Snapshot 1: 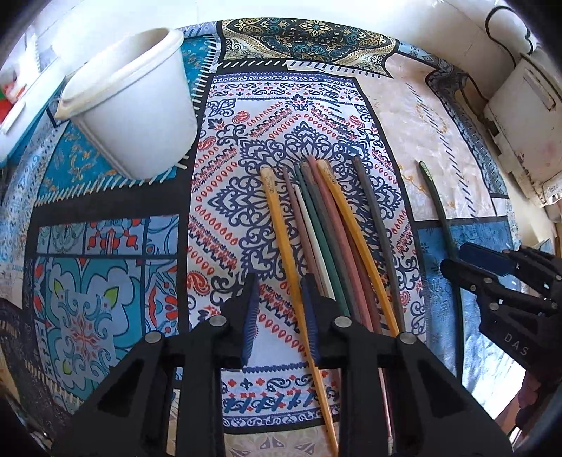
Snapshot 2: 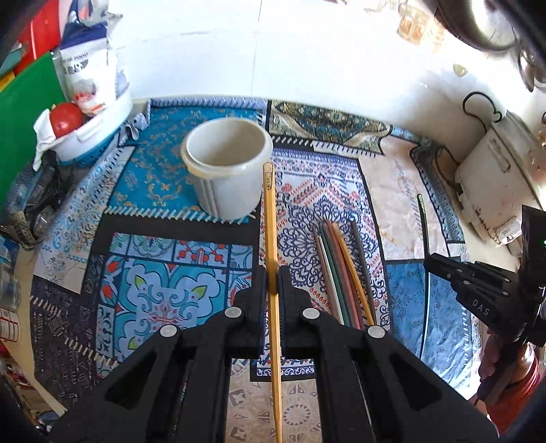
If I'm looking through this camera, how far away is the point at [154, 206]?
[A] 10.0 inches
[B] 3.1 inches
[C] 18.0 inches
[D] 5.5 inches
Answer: [A]
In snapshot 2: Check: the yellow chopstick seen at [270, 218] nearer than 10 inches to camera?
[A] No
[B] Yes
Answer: [B]
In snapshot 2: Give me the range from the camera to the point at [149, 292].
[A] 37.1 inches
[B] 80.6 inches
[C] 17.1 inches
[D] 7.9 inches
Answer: [D]
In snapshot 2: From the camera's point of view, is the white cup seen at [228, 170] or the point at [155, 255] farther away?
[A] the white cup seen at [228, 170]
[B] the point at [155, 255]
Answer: [B]
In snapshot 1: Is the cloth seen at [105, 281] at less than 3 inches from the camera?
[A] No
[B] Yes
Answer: [A]
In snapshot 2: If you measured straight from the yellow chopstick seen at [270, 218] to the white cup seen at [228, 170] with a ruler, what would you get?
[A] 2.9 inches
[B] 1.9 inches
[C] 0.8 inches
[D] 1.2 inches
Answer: [A]
